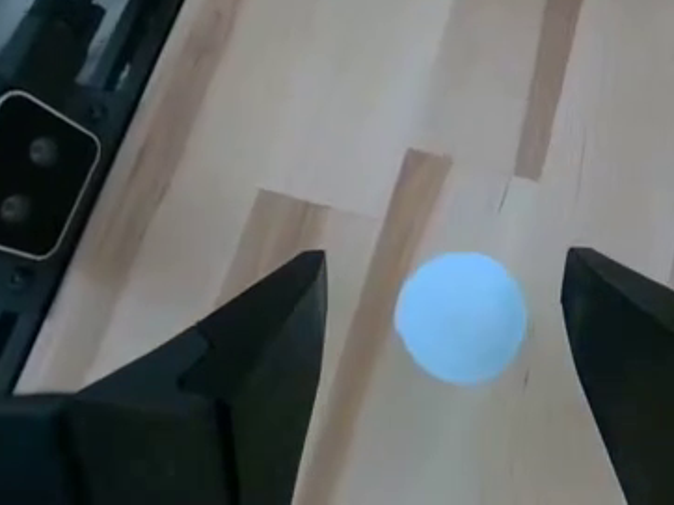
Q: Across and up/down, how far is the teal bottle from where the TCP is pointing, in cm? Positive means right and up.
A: 0.3, -1.4
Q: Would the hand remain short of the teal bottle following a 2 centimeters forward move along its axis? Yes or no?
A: No.
